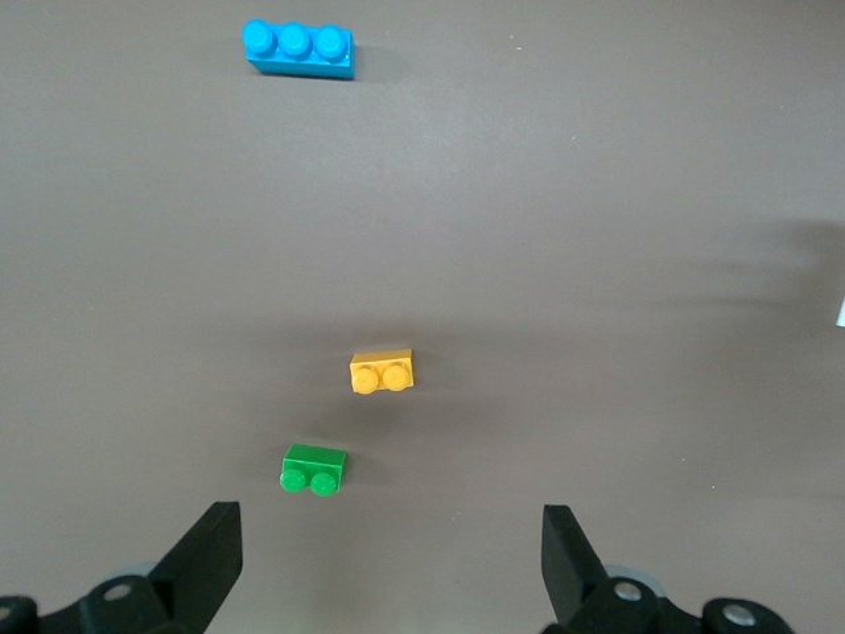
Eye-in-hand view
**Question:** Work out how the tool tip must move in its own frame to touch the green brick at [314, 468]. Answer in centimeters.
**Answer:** left 11 cm, down 12 cm and forward 36 cm

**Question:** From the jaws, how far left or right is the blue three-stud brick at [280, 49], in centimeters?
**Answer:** left 12 cm

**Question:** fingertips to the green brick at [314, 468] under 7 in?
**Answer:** no

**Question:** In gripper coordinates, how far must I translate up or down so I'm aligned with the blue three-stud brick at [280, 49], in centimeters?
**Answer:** up 28 cm

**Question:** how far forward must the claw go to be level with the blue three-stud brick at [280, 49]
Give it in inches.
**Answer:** 12 in

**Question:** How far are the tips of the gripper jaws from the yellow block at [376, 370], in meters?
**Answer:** 0.35 m

